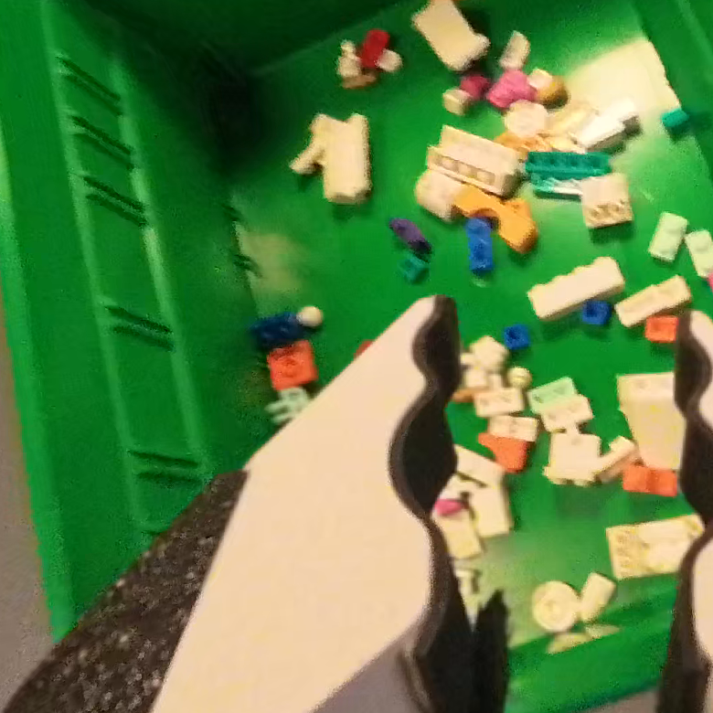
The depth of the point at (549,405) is 24.7 cm.
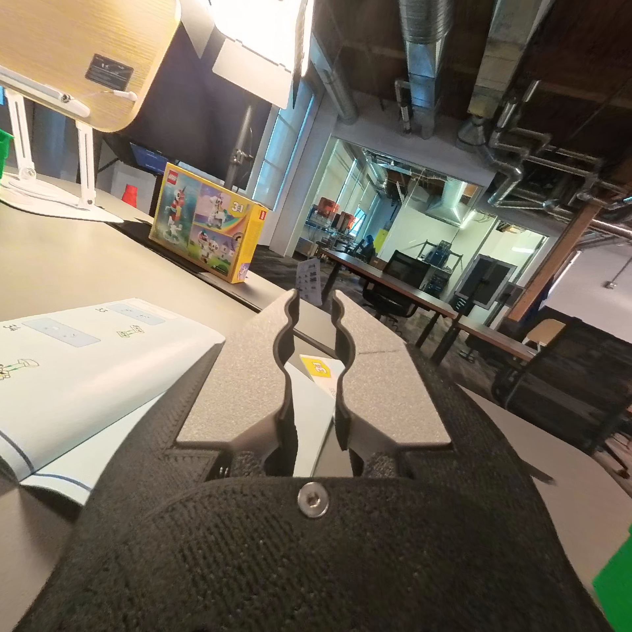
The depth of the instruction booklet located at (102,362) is 18.5 cm.
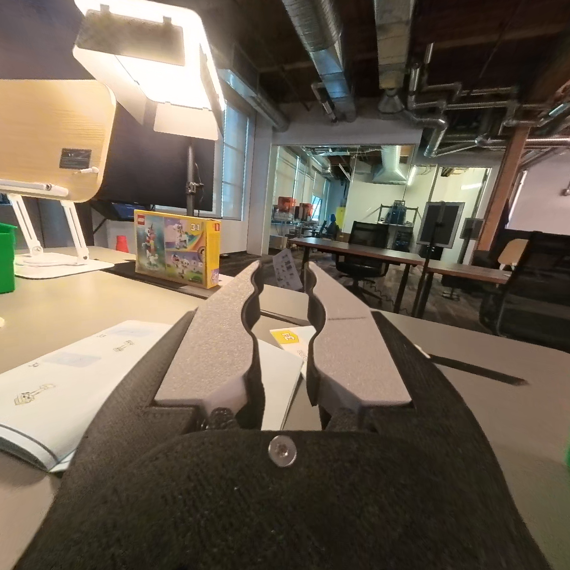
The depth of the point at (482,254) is 399.6 cm.
